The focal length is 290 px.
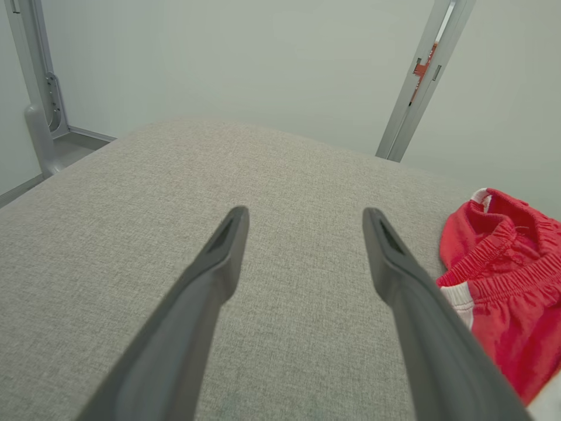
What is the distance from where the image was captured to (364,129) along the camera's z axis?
2.403 feet

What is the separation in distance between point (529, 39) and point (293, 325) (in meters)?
0.764

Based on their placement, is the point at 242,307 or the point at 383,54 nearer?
the point at 242,307

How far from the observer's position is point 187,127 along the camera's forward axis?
430 mm

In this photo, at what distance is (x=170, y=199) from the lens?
27.9 centimetres

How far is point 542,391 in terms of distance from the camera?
0.140 m

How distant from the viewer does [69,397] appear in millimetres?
152

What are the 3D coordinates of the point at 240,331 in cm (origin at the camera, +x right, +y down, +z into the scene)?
(-2.6, 7.9, 19.0)

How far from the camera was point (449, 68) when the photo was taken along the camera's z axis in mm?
611

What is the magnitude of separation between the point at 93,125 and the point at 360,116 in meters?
0.831

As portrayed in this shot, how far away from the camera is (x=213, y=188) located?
0.300m

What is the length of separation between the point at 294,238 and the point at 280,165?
0.131m

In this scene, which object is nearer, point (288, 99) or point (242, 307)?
point (242, 307)

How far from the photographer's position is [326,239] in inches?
10.38

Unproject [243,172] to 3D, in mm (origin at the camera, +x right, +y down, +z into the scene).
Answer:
(-42, -44, 333)

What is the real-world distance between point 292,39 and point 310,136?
24.0 centimetres

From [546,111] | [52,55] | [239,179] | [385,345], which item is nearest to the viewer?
[385,345]

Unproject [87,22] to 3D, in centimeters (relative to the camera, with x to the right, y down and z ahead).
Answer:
(-51.3, -50.0, 74.2)

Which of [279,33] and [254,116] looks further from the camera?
[254,116]

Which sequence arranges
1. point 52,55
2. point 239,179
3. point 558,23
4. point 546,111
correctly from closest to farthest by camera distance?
point 239,179 < point 558,23 < point 546,111 < point 52,55

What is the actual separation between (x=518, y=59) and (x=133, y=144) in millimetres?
775

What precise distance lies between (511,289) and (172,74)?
0.853m

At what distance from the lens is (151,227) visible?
246mm
